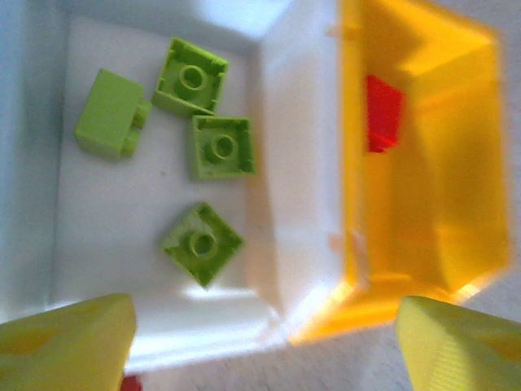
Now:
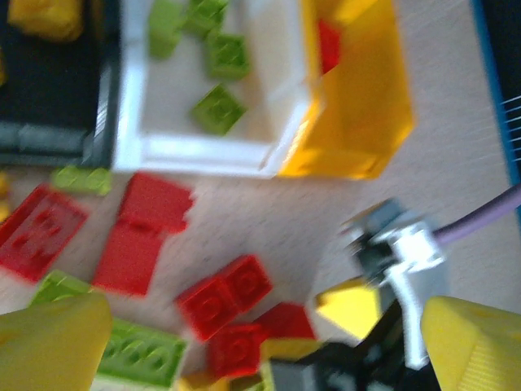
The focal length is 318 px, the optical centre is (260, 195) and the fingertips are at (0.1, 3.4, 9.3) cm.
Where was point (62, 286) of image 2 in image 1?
out of view
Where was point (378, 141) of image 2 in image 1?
[445, 270]
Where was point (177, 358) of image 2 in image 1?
out of view
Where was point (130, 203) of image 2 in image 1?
out of view
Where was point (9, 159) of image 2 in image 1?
out of view
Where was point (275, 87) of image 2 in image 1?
[291, 225]
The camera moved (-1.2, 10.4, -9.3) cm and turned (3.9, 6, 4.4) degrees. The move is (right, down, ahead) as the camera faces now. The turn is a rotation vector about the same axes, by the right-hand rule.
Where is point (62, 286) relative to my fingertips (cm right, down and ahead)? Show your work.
Same point in image 1: out of view, so can't triangulate
Estimated depth ≈ 17.8 cm
Right of the camera ≈ -11.3 cm
Down from the camera ≈ 5.2 cm
From the fingertips = (right, down, depth) - fingertips = (-11.3, 5.2, 17.8) - (0.1, 3.4, 9.3) = (-11.4, 1.8, 8.5) cm
Would the fingertips close on that exact spot? no
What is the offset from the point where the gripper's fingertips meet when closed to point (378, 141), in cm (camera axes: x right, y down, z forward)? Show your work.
Same point in image 1: (445, 270)
Lens distortion: small
With the camera's turn undone = (445, 270) rotated by (-3.9, -6, -4.4) degrees = (411, 276)
Disparity in y = 276 - 141 = 135 px
Pixels from centre = 276 - 195 = 81 px
Depth = (focal length × move down - pixels from centre × move ahead) / disparity = (318 × 10.4 - 81 × (-9.3)) / 135 = (3307.2 - (-753.3)) / 135 = 4060.5 / 135 = 30.1 cm
Right of the camera = (x - centre x) × depth / focal length = (378 - 260) × 30.1 / 318 = 11.2 cm
Down from the camera = (y - centre y) × depth / focal length = (141 - 195) × 30.1 / 318 = -5.1 cm
From the fingertips = (right, down, depth) - fingertips = (11.2, -5.1, 30.1) - (0.1, 3.4, 9.3) = (11.1, -8.5, 20.8) cm
Would the fingertips close on that exact spot? no
